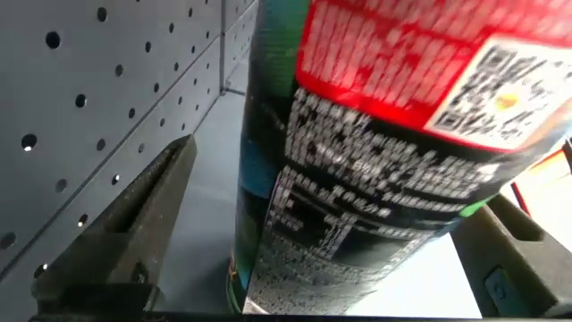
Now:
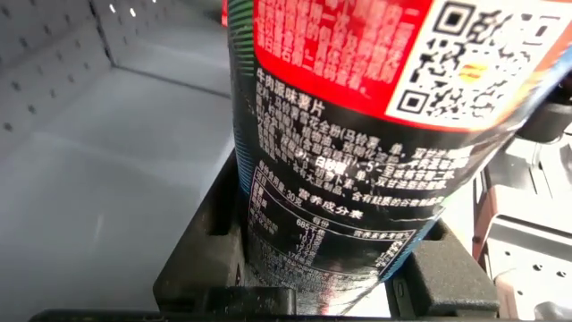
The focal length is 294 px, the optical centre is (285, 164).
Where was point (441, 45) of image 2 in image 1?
moved
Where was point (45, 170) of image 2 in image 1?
[199, 233]
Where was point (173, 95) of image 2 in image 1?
hidden
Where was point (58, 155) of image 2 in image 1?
[208, 210]
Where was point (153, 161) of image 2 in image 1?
hidden
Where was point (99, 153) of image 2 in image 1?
hidden
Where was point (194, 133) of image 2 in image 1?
hidden
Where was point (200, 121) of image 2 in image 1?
hidden
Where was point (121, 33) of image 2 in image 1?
[233, 51]
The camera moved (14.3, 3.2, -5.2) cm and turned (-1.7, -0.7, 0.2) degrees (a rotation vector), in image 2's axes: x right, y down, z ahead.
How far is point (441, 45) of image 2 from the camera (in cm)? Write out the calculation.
In image 1: it moved, so can't triangulate
Estimated depth ≈ 3.9 cm
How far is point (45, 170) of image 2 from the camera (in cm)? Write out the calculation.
In image 1: (199, 233)
Lens distortion: small
Corrected for the turn = (199, 233) rotated by (1.7, 0.7, -0.2) degrees = (204, 224)
Disparity in x = 204 - 45 = 159 px
Pixels from centre = 204 - 285 = -81 px
Depth = (focal length · move right - pixels from centre · move ahead) / disparity = (294 · 14.3 - (-81) · (-5.2)) / 159 = (4204.2 - 421.2) / 159 = 3783 / 159 = 23.8 cm
